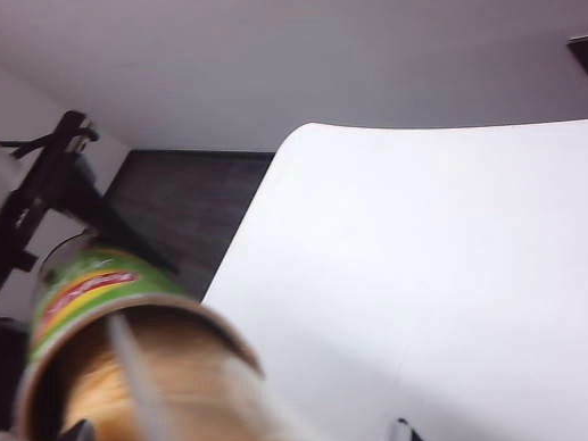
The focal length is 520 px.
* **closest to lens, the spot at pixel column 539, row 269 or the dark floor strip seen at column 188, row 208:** spot at pixel column 539, row 269
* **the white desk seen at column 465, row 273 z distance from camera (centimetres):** 41
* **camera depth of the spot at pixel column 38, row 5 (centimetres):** 169
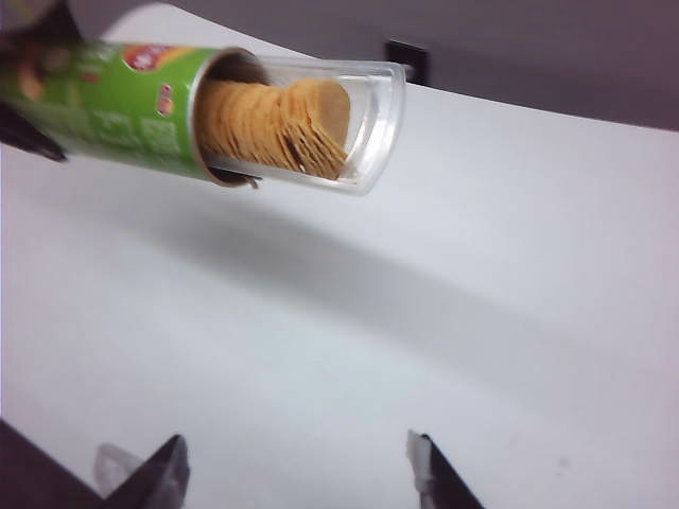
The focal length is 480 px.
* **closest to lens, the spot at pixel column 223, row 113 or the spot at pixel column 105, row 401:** spot at pixel column 223, row 113
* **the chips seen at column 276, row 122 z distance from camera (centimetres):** 21
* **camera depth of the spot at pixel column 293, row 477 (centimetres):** 34
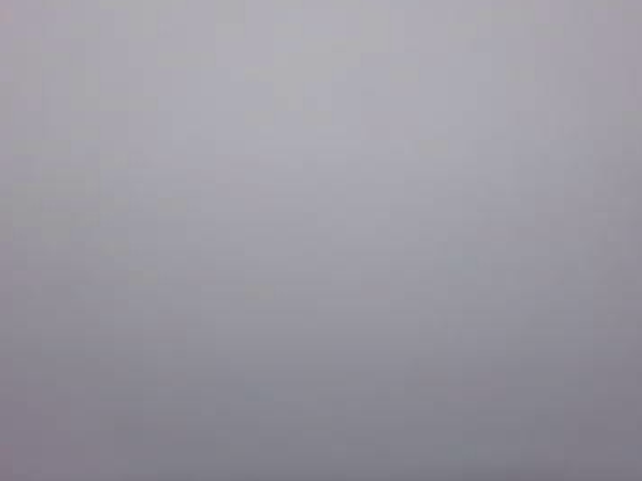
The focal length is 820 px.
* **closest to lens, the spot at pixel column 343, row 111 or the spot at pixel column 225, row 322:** spot at pixel column 343, row 111
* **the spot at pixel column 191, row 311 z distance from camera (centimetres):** 90
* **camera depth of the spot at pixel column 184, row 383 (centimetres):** 95
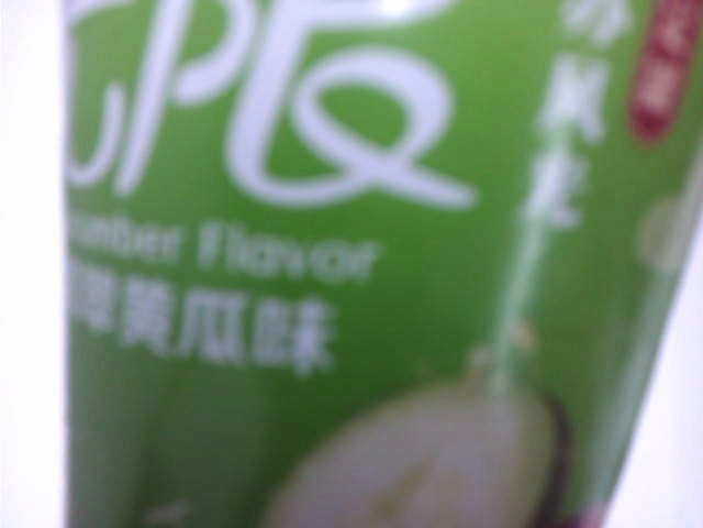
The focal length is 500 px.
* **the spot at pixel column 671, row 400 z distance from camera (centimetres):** 28
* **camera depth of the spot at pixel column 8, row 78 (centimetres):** 32
